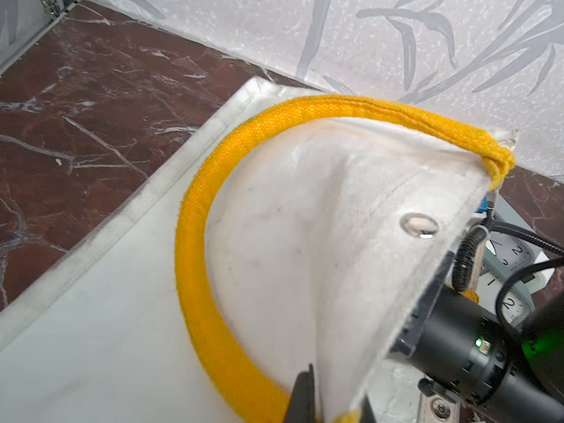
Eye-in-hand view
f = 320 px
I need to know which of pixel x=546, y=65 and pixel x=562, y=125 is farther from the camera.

Pixel x=562, y=125

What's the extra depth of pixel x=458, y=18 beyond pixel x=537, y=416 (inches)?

Approx. 13.6 in

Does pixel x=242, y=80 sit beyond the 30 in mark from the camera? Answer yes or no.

No

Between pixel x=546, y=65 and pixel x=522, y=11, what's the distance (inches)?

Approx. 4.9 in

